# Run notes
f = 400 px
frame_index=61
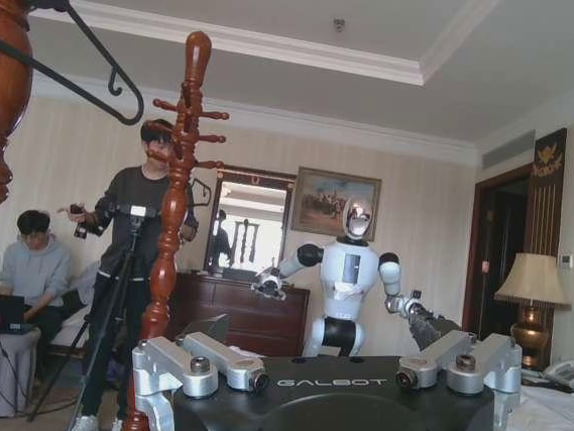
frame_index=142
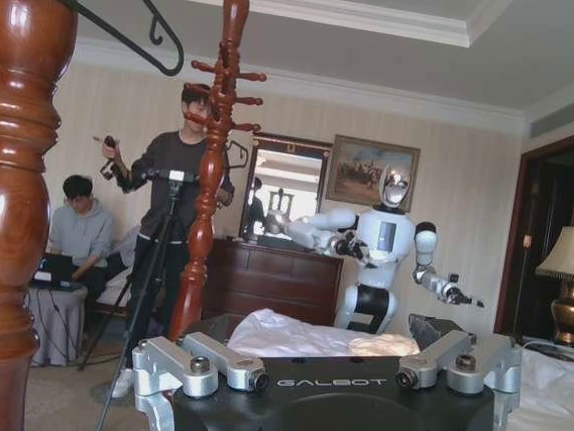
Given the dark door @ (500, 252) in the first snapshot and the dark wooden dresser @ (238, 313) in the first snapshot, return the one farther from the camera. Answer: The dark door.
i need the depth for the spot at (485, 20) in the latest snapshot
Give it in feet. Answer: 8.3 ft.
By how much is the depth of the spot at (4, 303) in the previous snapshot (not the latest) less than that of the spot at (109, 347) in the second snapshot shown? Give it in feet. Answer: 1.6 ft.
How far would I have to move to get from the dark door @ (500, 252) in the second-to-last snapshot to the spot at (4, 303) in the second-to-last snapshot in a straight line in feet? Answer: 12.8 ft.
